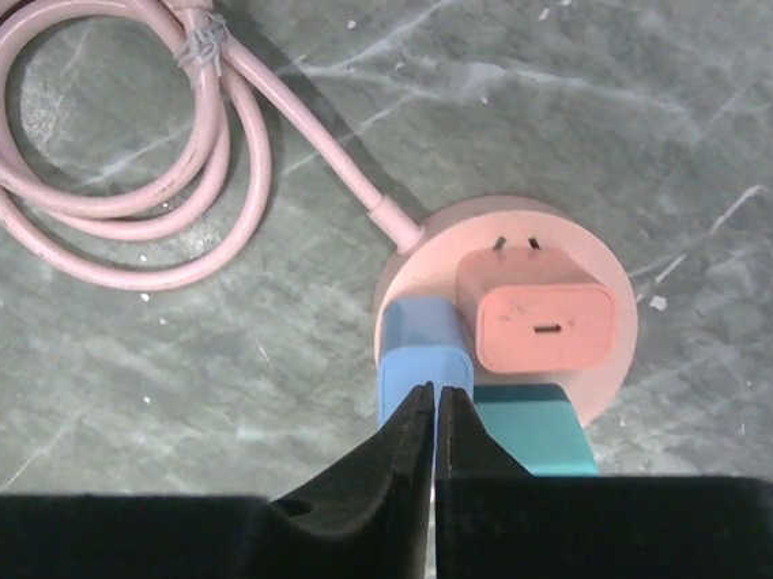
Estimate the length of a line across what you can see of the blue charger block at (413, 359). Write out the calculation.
Actual size ~ 2.7 cm
Edges: (380, 361), (470, 357)
Apparent size = sqrt((470 - 380)**2 + (361 - 357)**2) = 90 px
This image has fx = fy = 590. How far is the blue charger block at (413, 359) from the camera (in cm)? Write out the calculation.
Distance from the camera = focal length * actual size / apparent size = 590 * 2.7 / 90 = 17.7 cm
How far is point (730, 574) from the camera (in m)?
0.031
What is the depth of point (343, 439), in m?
0.259
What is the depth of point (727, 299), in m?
0.262
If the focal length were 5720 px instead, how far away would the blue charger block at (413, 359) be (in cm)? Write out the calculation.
Distance from the camera = focal length * actual size / apparent size = 5720 * 2.7 / 90 = 171.6 cm
